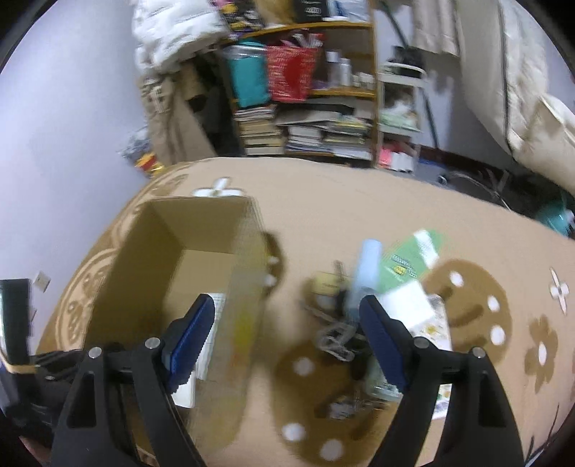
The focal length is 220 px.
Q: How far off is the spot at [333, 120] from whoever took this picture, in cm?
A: roughly 88.0 centimetres
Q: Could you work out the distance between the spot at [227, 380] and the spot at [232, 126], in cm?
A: roughly 117.4 centimetres
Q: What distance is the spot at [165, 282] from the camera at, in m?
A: roughly 0.266 metres
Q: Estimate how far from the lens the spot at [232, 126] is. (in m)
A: roughly 1.050 metres
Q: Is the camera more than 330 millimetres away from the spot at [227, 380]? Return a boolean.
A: false
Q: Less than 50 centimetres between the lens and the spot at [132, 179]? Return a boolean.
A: false
